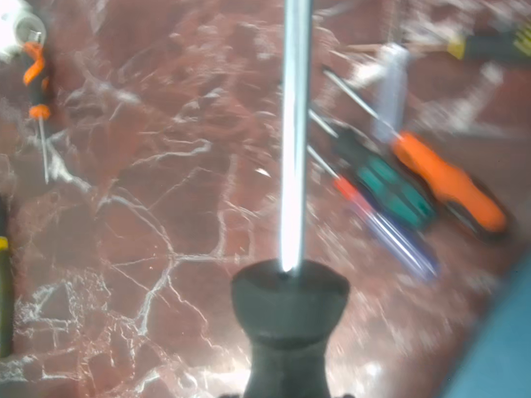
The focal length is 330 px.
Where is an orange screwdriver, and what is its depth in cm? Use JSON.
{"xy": [462, 196], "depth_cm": 23.4}
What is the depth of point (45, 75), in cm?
38.6
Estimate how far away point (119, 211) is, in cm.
34.9
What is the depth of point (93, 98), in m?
0.374
